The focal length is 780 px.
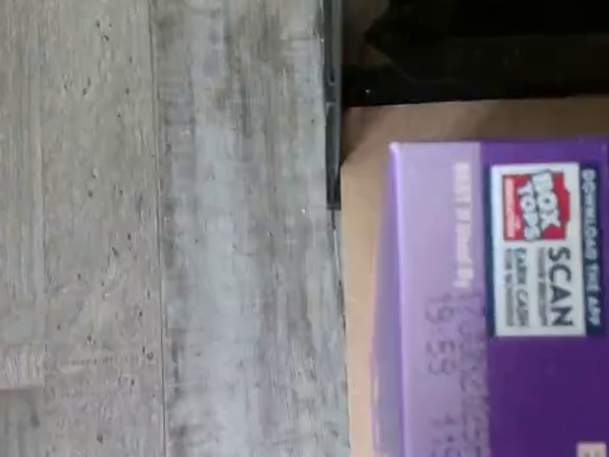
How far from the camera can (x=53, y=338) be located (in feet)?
1.264

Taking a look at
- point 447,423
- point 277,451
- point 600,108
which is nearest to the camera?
point 447,423

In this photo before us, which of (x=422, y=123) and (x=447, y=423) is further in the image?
(x=422, y=123)

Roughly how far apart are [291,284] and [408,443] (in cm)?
27.7

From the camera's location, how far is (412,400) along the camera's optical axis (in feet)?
0.365

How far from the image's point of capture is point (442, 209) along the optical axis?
0.373ft

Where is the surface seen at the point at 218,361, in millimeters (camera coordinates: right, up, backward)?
(-42, -65, -383)

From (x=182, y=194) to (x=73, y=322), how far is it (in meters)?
0.082

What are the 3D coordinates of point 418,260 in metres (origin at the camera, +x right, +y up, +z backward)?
(0.017, -0.005, -0.113)

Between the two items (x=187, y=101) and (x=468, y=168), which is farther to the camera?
(x=187, y=101)

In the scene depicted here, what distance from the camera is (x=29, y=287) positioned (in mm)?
389

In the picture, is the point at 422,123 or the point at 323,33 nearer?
the point at 422,123

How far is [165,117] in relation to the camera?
1.306 feet

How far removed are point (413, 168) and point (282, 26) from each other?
304 millimetres

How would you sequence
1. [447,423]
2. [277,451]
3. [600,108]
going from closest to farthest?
[447,423], [600,108], [277,451]

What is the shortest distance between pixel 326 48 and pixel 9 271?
19.0 cm

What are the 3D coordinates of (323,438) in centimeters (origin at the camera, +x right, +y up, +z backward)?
(0.9, -10.2, -37.8)

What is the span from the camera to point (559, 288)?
0.110m

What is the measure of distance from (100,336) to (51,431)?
0.051m

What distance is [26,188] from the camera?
1.296 ft

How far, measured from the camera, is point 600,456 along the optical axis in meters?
0.107

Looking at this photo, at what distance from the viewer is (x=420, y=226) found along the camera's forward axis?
11.4 cm
